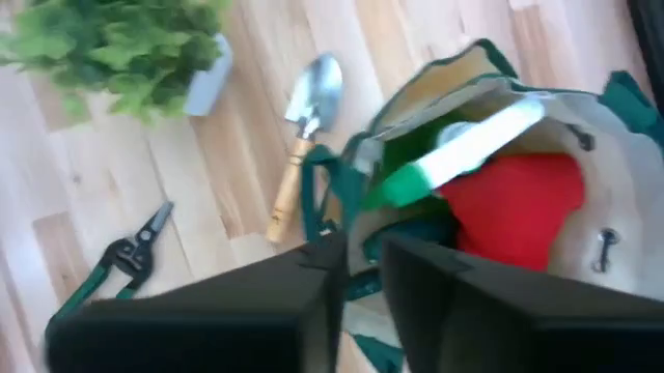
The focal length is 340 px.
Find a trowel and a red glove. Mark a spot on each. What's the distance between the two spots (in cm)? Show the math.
Trowel: at (312, 109), depth ≈ 30.5 cm
Red glove: at (541, 185), depth ≈ 18.0 cm
Offset in the image plane ≈ 14.7 cm
Depth offset = 30.5 - 18.0 = 12.5 cm
Straight-line distance = √(offset in the image plane² + depth offset²) = √(14.7² + 12.5²) = 19.3 cm
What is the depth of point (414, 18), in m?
0.302
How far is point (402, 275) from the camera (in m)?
0.081
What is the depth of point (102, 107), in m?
0.313
